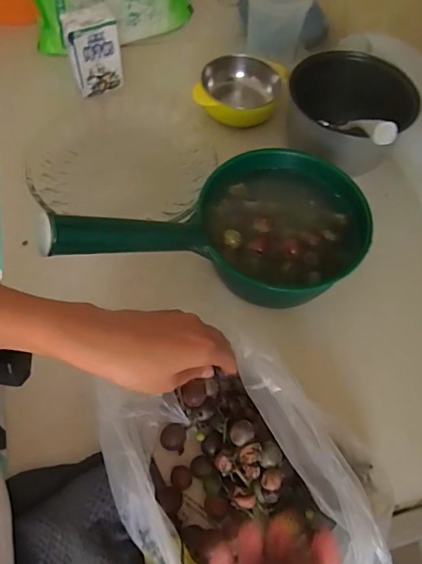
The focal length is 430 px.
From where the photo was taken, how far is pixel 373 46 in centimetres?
61.9

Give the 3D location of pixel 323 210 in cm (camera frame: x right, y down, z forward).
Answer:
(12.8, -8.2, 49.5)

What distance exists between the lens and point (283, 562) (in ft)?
0.784

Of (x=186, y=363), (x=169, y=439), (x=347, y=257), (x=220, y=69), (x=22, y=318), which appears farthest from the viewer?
(x=220, y=69)

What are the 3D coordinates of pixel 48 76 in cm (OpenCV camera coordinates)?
(-26.4, -33.3, 70.4)

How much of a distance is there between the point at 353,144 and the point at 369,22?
0.239 m

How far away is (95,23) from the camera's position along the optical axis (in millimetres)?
570

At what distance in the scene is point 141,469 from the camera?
1.149 ft

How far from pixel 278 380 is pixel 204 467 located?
10.8 centimetres

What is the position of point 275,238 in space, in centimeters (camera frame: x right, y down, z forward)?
(7.0, -4.7, 47.4)

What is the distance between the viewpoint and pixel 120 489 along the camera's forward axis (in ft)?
1.172

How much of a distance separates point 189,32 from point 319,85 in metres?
0.286

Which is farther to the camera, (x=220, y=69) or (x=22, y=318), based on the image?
(x=220, y=69)

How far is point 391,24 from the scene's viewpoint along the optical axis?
0.605m

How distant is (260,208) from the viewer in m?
0.496

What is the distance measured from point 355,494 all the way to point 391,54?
1.790ft

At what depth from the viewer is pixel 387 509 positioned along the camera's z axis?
36.5 cm

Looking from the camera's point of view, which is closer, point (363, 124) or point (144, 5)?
point (363, 124)

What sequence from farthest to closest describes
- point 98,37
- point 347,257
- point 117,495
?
point 98,37, point 347,257, point 117,495

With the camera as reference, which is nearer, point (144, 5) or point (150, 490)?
point (150, 490)

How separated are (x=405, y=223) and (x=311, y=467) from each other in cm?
37.8

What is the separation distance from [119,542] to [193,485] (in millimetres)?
79

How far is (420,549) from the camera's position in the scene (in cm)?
57.1
